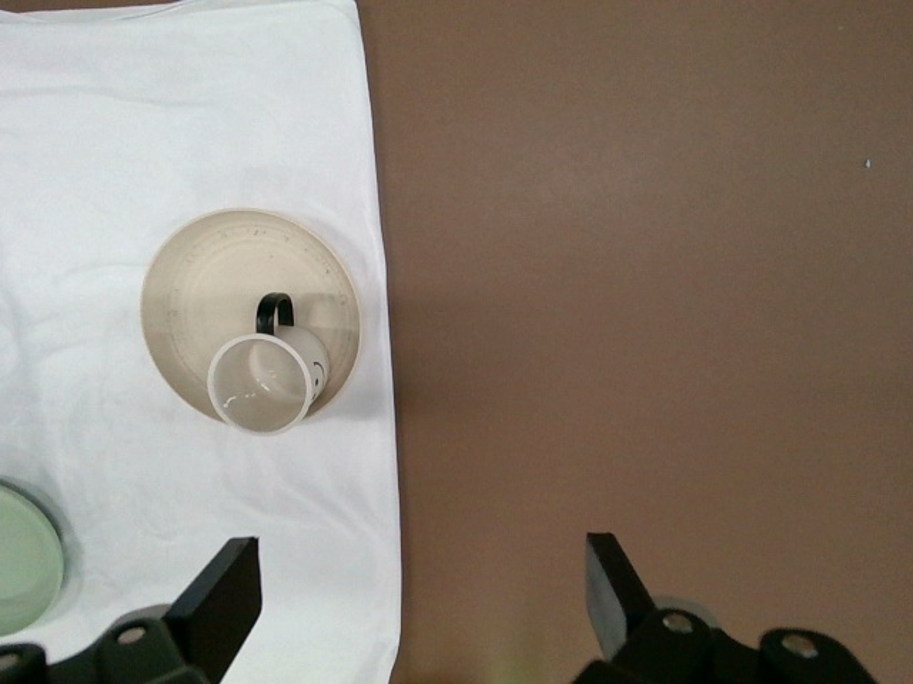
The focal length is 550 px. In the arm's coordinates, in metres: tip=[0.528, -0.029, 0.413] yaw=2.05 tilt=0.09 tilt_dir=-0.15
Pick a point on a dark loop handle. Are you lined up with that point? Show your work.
Dark loop handle: at (274, 302)
Going straight down, the gripper lands at: (467, 324)
Offset right in the picture ≈ -0.178 m
Offset up in the picture ≈ 0.031 m
Picture right, in the arm's axes = (cos(yaw), sin(yaw)) = (cos(2.05), sin(2.05)) = (-0.461, 0.887)
Picture up, in the arm's axes = (-sin(yaw), cos(yaw)) = (-0.887, -0.461)
Move = offset right × picture right + offset up × picture up = -0.178 × (-0.461, 0.887) + 0.031 × (-0.887, -0.461) = (0.055, -0.172) m
Goal = tip + move = (0.528, -0.029) + (0.055, -0.172) = (0.583, -0.201) m
Length of the move = √(0.055² + (-0.172)²) = 0.181 m
Lined up (within 0.02 m)? 0.181 ≥ 0.02, so no
